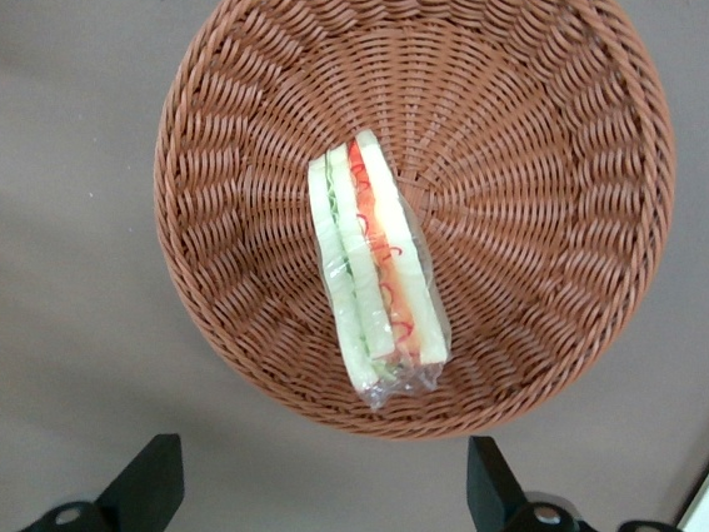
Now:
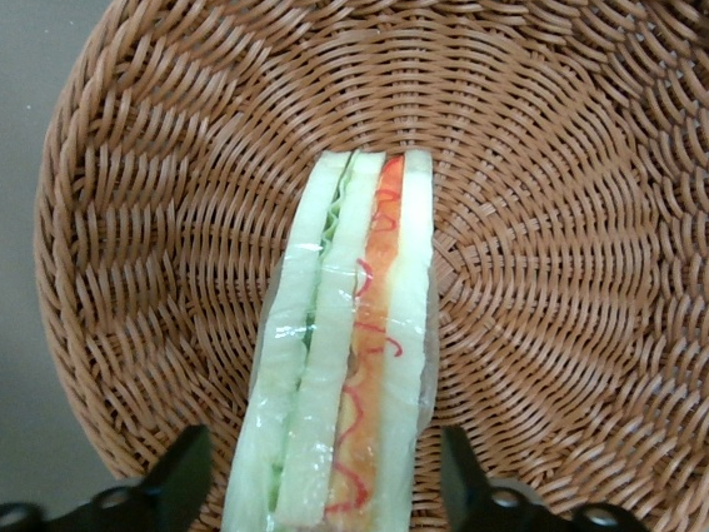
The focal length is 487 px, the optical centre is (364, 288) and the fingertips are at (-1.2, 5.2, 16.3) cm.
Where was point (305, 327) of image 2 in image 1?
[344, 264]
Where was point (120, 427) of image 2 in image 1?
[251, 357]
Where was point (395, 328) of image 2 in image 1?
[393, 240]
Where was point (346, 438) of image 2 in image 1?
[391, 307]
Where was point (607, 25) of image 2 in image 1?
[502, 13]
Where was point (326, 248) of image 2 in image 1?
[337, 217]
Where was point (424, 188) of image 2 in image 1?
[376, 153]
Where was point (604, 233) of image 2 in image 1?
[531, 151]
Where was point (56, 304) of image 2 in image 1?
[188, 289]
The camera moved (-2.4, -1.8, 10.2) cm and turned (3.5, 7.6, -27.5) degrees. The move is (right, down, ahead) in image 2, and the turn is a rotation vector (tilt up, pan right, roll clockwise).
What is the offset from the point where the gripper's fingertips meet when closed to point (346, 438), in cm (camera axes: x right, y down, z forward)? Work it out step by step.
Match in image 1: (391, 307)
Lens distortion: small
Corrected for the turn = (391, 307) rotated by (-3.5, -7.6, 27.5) degrees = (310, 331)
Parallax in y = 331 - 438 = -107 px
Pixels from centre = 331 - 288 = 43 px
Depth = (focal length × move down - pixels from centre × move ahead) / parallax = (487 × (-1.8) - 43 × 10.2) / (-107) = (-876.6 - 438.6) / (-107) = -1315.2 / (-107) = 12.3 cm
Right of the camera = (x - centre x) × depth / focal length = (346 - 364) × 12.3 / 487 = -0.5 cm
Down from the camera = (y - centre y) × depth / focal length = (438 - 288) × 12.3 / 487 = 3.8 cm
From the fingertips = (right, down, depth) - fingertips = (-0.5, 3.8, 12.3) - (-1.2, 5.2, 16.3) = (0.7, -1.4, -4.0) cm
Would closing now pinch that exact spot? no
